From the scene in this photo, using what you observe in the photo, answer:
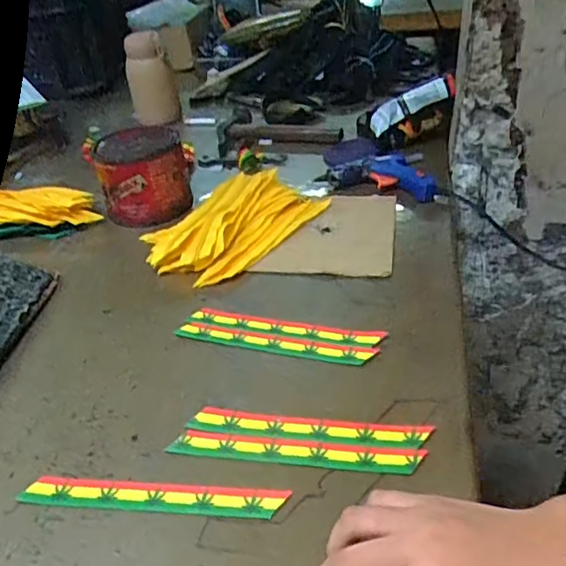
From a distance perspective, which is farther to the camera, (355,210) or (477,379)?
(477,379)

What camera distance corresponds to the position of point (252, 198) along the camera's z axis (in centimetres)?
65.3

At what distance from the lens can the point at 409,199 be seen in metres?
0.66

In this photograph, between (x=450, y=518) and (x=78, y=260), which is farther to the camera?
(x=78, y=260)

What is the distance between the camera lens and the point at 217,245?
58.3 cm

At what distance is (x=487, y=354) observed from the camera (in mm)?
756

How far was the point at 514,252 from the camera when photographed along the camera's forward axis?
65.1 centimetres

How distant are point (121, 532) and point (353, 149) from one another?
571mm

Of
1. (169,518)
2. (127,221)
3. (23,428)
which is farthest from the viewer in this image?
(127,221)

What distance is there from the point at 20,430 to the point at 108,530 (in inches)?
4.92

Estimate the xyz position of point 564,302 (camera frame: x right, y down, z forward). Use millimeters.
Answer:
(345, 24, 683)

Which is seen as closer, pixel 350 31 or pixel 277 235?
pixel 277 235

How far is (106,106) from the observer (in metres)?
0.96

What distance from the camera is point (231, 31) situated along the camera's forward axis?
3.834 ft

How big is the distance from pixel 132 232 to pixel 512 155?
1.411ft

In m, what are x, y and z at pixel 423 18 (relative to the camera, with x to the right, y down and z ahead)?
(0.319, -0.601, 1.270)

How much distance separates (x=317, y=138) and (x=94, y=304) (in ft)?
1.34

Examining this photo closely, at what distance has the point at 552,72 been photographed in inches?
21.06

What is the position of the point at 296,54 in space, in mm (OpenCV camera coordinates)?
(26, -430, 1053)

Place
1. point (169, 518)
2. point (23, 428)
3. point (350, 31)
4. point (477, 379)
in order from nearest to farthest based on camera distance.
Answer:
1. point (169, 518)
2. point (23, 428)
3. point (477, 379)
4. point (350, 31)

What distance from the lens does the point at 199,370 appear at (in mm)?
468

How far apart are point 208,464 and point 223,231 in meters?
0.27

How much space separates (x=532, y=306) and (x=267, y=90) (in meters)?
0.62
